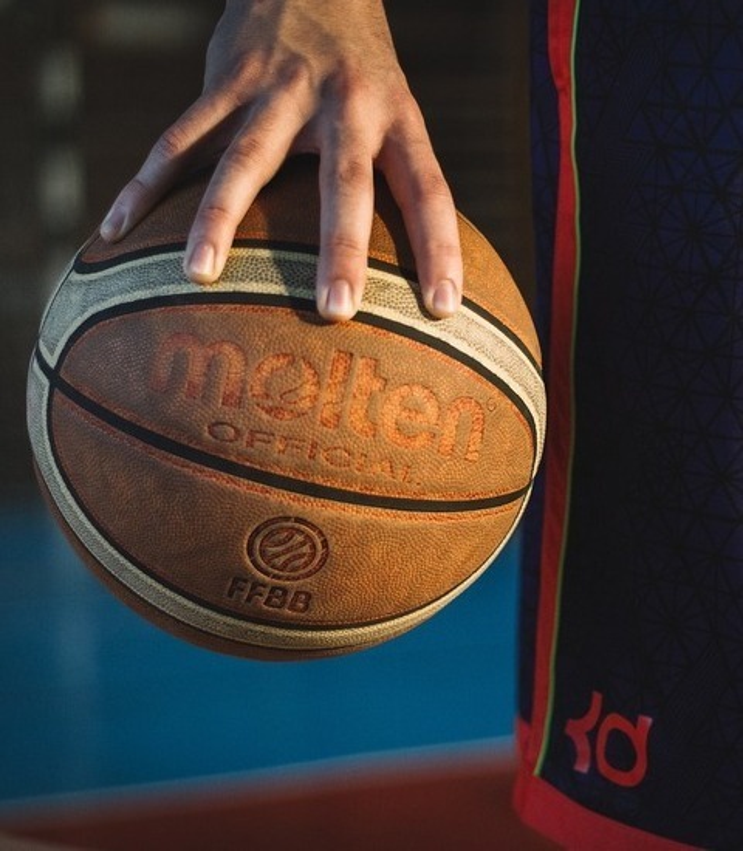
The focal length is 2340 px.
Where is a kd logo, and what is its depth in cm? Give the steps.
Location: (602, 738)
Edge pixels: (573, 718), (644, 772)
Apparent size = √((644 - 573)² + (772 - 718)²) = 89 px
Actual size ≈ 4.5 cm
Depth = focal length · actual size / apparent size = 2340 · 4.5 / 89 = 118.3 cm
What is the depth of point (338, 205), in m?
1.053
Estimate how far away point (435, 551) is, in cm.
109.7
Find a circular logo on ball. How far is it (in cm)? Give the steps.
Location: (288, 548)
Edge pixels: (248, 546), (328, 550)
Apparent size = √((328 - 248)² + (550 - 546)²) = 80 px
Actual size ≈ 3.7 cm
Depth = focal length · actual size / apparent size = 2340 · 3.7 / 80 = 108.2 cm
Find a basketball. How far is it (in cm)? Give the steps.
Location: (284, 430)
Edge pixels: (28, 389), (534, 468)
Apparent size = √((534 - 28)² + (468 - 389)²) = 512 px
Actual size ≈ 23.5 cm
Depth = focal length · actual size / apparent size = 2340 · 23.5 / 512 = 107.4 cm
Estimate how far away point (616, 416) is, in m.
1.158
